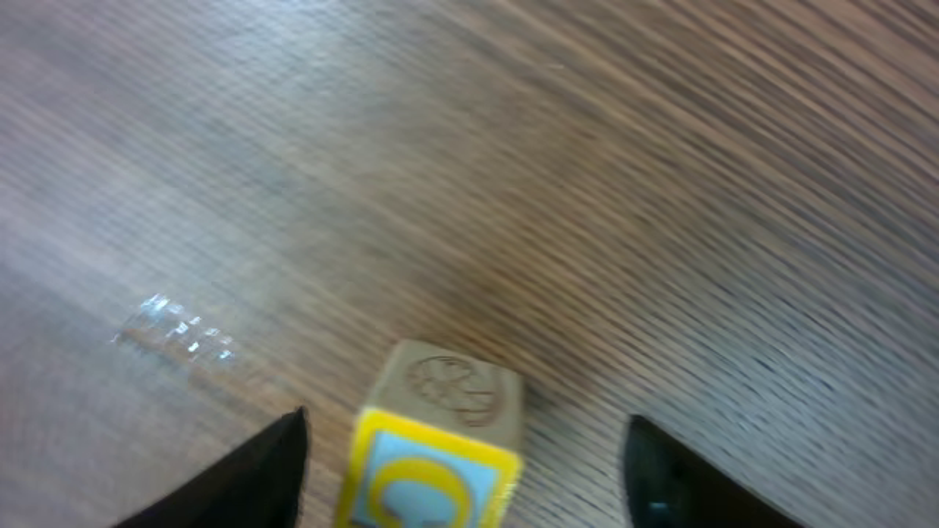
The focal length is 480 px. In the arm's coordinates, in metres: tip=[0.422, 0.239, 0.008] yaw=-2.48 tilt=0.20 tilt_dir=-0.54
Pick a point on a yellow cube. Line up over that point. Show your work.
Yellow cube: pixel (435, 462)
Going straight down, the gripper lands at: (464, 436)
Gap right in the picture ≈ -0.003 m
Gap up in the picture ≈ 0.004 m
Picture right, in the arm's axes = (cos(yaw), sin(yaw)) = (cos(-2.48), sin(-2.48)) = (-0.789, -0.614)
Picture up, in the arm's axes = (-sin(yaw), cos(yaw)) = (0.614, -0.789)
Move = gap right × picture right + gap up × picture up = -0.003 × (-0.789, -0.614) + 0.004 × (0.614, -0.789) = (0.005, -0.001) m
New position = tip + move = (0.422, 0.239) + (0.005, -0.001) = (0.427, 0.238) m
Distance to move = √(0.005² + (-0.001)²) = 0.005 m
Lined up before the move (within 0.02 m)? 0.005 < 0.02, so yes
